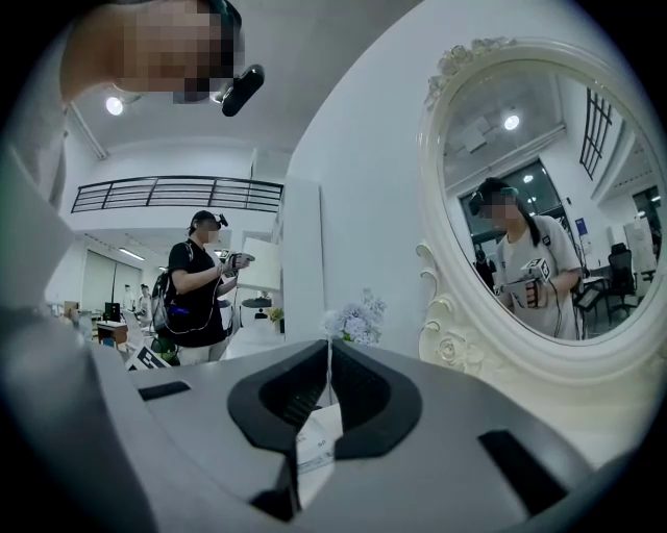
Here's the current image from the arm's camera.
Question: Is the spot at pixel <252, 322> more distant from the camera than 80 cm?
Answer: yes

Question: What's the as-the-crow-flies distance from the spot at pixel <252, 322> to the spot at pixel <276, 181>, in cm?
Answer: 354.1 cm

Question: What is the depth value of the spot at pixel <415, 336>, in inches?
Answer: 13.8 in

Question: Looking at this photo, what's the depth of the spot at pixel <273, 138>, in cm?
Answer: 357.0 cm

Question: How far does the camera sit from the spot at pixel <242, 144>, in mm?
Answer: 3375 mm

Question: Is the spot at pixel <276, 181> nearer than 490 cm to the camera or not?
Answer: yes

